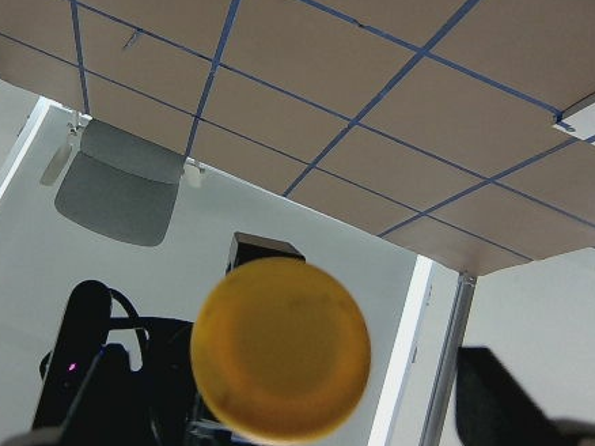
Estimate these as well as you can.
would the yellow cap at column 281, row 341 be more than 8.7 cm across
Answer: no
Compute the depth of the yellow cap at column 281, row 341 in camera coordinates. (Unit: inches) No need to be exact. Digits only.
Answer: 6
